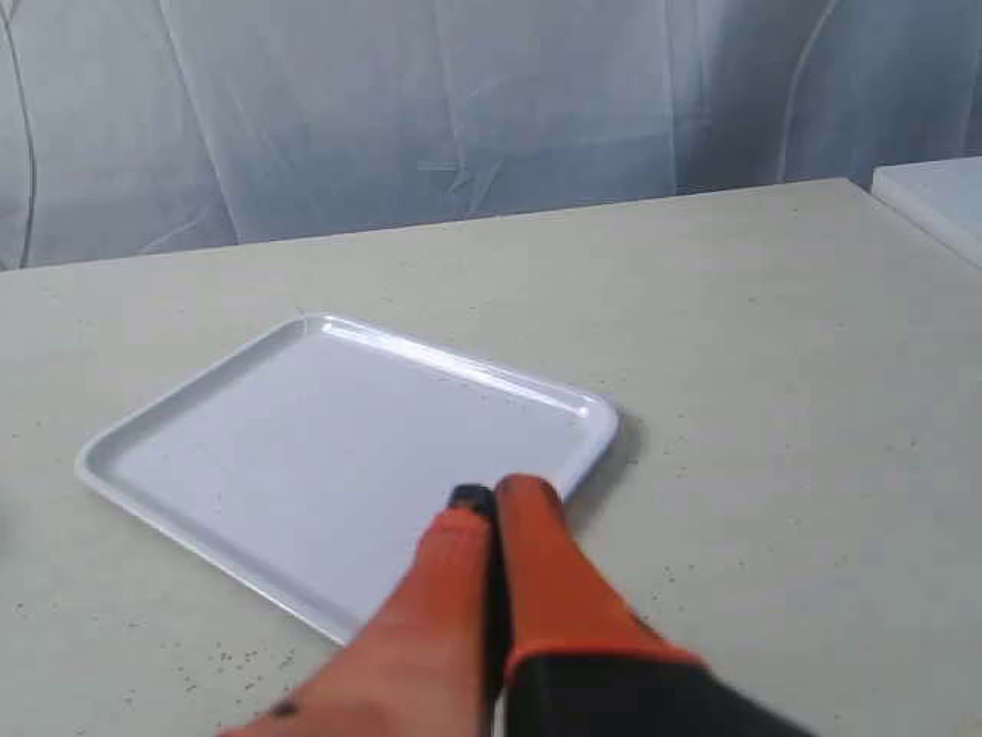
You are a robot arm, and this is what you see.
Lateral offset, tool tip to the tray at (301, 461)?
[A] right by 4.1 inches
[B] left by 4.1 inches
B
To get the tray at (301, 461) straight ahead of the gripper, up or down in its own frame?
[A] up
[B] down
B
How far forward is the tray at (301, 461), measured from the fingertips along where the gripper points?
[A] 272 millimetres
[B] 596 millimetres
A
